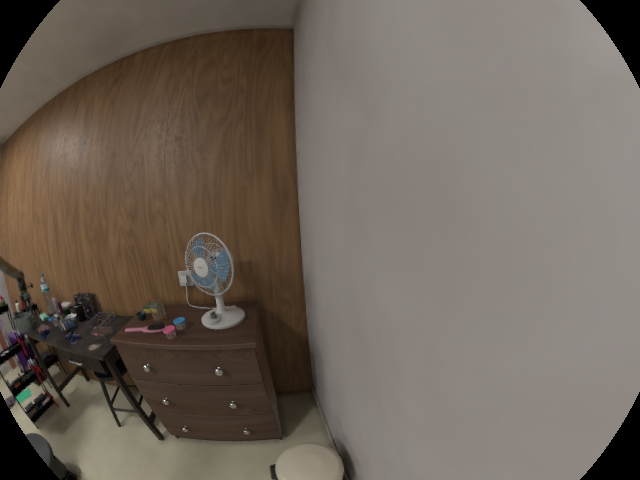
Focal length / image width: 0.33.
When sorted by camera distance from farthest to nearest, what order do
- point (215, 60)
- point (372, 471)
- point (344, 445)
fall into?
point (215, 60) → point (344, 445) → point (372, 471)

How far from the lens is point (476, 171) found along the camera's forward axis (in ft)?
0.460

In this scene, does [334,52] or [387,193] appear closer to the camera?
[387,193]

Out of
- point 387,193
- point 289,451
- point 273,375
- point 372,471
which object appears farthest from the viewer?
point 273,375

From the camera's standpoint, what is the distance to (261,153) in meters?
1.005

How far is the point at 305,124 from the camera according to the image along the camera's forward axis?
2.559 feet

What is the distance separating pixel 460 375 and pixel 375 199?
0.271 meters

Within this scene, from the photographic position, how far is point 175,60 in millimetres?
766

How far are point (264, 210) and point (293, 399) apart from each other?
125.1cm

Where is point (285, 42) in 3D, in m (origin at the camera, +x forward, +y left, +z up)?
(0.923, 0.217, 1.245)

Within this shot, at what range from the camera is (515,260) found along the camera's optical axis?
11.1 cm

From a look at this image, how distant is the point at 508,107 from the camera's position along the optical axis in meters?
0.092

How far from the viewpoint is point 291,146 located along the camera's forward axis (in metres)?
1.038

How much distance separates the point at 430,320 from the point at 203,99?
1337mm

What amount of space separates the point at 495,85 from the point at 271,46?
1.416 m

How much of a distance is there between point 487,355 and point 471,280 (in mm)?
73

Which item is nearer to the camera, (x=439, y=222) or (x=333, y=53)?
(x=439, y=222)

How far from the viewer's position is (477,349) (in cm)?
14.1

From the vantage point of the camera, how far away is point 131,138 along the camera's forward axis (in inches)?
30.96

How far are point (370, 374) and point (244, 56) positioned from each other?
156.7 cm

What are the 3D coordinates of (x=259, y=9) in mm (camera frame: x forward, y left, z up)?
(685, 357, 1359)

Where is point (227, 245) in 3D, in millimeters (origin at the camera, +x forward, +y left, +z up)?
(1022, 473, -28)

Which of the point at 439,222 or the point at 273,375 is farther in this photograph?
the point at 273,375
